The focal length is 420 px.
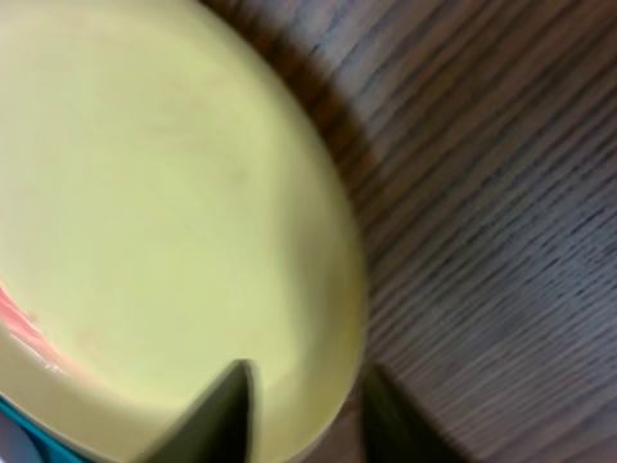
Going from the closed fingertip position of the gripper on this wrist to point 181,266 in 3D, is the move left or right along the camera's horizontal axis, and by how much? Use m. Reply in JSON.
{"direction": "left", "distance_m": 0.042}

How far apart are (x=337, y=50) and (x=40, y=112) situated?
101mm

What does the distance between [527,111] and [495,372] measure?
0.089 meters

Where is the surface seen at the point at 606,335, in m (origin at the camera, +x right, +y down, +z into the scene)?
(0.095, 0.033, 0.134)

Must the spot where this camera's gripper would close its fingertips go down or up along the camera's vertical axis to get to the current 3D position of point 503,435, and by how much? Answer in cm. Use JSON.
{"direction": "down", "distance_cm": 4.2}

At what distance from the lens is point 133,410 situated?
0.164 metres

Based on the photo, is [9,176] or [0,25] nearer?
[0,25]

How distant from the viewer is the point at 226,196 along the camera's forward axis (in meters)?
0.130

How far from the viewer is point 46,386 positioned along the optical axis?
0.545 feet

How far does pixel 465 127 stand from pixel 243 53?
0.065 m

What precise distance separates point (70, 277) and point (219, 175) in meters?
0.079

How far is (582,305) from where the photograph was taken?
131mm

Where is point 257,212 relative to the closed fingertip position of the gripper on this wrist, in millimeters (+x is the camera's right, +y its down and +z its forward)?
(-15, -40, 34)

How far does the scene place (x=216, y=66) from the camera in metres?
0.116

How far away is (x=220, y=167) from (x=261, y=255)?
30mm

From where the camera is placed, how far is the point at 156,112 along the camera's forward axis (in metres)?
0.127

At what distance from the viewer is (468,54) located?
110mm

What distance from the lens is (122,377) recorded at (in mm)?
164

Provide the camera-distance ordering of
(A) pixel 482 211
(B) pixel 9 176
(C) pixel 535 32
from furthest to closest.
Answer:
(B) pixel 9 176 > (A) pixel 482 211 > (C) pixel 535 32

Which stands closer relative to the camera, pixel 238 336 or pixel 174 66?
pixel 174 66

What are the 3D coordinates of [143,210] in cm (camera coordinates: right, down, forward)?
(-5.6, -0.7, 14.0)

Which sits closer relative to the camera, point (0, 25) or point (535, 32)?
point (535, 32)

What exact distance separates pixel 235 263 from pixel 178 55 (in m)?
0.065

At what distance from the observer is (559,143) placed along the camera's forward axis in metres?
0.114

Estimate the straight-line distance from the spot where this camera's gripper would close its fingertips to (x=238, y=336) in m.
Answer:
0.054

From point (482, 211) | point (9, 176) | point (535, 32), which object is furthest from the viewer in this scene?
point (9, 176)

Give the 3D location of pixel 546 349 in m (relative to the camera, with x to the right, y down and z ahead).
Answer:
(0.080, 0.039, 0.139)
